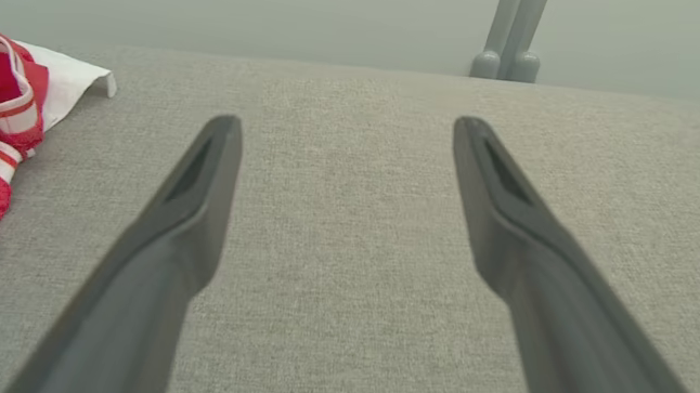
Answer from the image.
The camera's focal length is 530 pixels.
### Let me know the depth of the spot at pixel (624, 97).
0.440 m, roughly.

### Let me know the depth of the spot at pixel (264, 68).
0.388 m, roughly.

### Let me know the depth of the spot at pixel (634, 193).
0.330 m, roughly.

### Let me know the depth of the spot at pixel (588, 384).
0.068 m, roughly.

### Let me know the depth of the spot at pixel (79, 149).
0.288 m, roughly.

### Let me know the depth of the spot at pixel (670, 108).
0.437 m, roughly.

